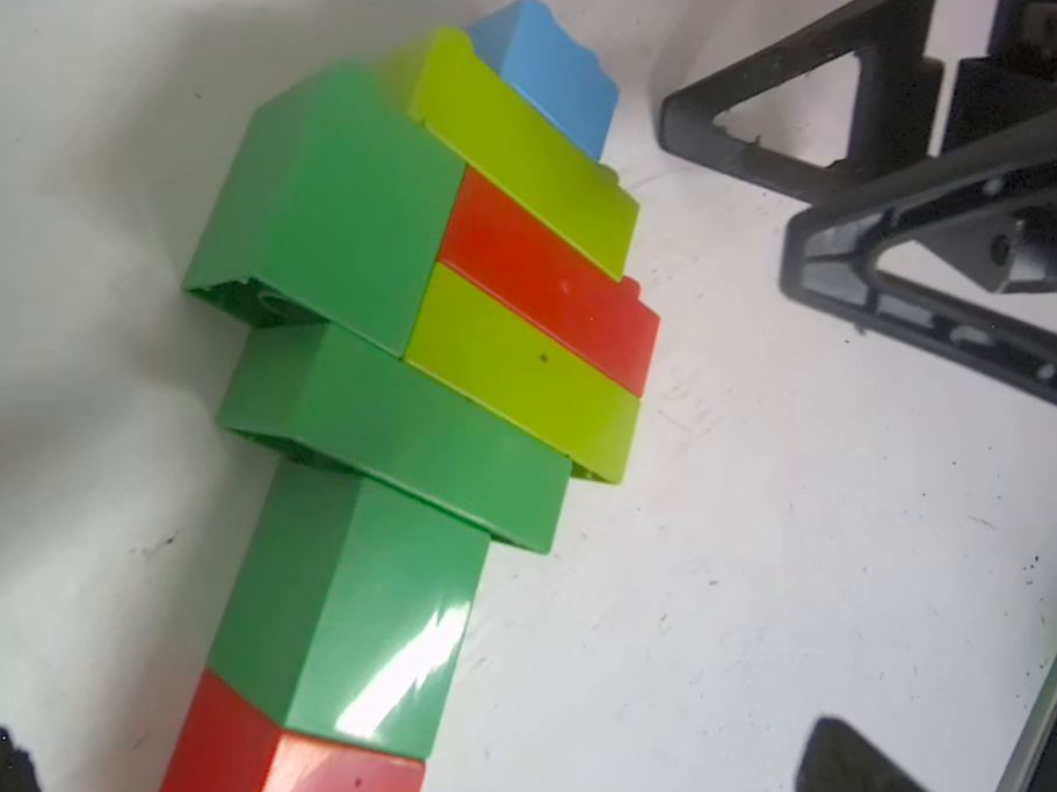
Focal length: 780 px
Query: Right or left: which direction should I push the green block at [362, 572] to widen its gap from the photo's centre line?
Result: Left.
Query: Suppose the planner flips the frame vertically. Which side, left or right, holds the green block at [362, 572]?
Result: Left.
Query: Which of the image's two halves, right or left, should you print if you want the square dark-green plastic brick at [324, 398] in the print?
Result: Left.
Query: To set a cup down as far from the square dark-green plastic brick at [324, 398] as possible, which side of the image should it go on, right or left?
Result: Right.
